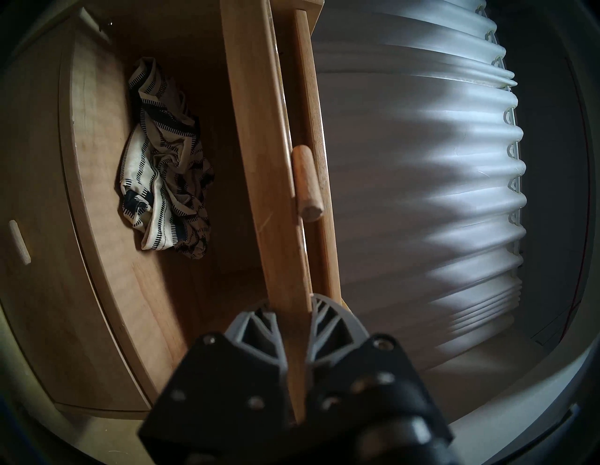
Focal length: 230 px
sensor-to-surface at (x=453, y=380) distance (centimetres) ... 142.2
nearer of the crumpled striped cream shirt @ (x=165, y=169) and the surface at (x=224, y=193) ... crumpled striped cream shirt @ (x=165, y=169)
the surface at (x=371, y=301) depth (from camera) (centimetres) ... 126.4
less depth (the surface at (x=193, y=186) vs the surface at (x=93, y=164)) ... surface at (x=93, y=164)
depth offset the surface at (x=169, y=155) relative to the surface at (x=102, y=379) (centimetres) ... 7.5
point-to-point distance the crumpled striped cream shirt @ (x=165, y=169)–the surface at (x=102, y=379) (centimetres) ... 22.4
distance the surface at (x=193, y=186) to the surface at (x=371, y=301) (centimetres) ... 121.3
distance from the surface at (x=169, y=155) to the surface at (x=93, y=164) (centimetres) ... 9.5
